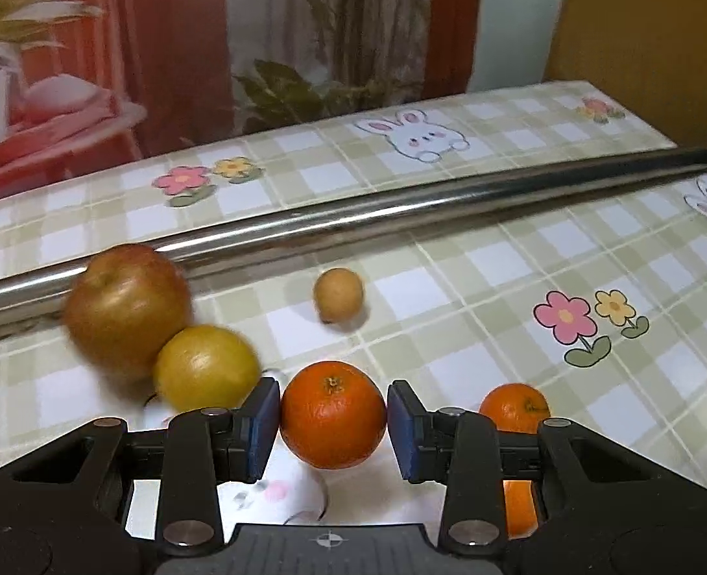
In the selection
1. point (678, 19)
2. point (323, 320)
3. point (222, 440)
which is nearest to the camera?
point (222, 440)

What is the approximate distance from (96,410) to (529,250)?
27.1 cm

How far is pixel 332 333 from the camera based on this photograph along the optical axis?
0.823 ft

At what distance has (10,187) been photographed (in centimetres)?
45.3

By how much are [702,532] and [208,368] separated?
17.5cm

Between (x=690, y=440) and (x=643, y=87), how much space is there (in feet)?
1.591

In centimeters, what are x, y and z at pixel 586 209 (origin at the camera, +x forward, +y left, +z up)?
(34.1, -17.9, 5.8)

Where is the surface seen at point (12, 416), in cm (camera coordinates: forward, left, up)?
(19.6, 17.1, -6.6)

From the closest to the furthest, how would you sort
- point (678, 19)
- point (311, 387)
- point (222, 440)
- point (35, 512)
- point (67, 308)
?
point (35, 512) < point (222, 440) < point (311, 387) < point (67, 308) < point (678, 19)

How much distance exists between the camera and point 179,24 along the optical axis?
17.68 inches

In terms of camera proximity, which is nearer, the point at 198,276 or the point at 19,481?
the point at 19,481

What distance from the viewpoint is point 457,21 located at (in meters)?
0.620

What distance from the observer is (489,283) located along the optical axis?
0.928ft

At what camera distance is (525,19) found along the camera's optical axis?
34.50 inches

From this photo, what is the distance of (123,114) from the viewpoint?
1.592 feet

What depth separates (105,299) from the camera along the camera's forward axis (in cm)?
18.8

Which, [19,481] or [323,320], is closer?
[19,481]

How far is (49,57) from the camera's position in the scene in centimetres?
39.0

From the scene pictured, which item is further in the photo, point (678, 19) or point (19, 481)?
point (678, 19)

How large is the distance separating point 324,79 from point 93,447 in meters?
0.592

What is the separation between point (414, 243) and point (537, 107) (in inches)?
11.01

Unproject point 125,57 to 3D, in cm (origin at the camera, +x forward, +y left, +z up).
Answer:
(44.1, 24.3, 24.7)

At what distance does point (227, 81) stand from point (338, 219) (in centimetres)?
35.0
